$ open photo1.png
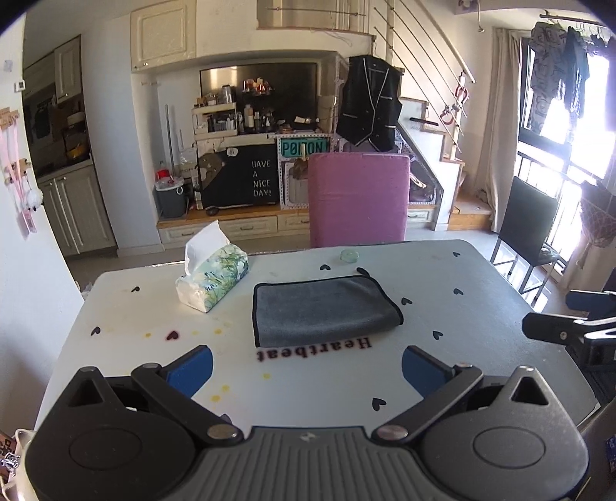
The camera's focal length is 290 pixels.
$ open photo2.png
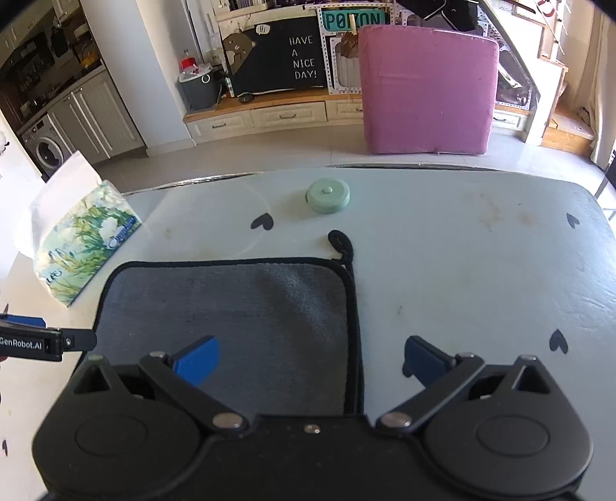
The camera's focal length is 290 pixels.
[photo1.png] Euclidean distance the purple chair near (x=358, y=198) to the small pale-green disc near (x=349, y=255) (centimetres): 131.4
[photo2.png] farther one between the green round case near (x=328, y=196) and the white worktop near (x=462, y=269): green round case
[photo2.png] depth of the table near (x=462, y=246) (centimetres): 28.0
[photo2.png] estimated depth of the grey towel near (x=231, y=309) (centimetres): 26.8
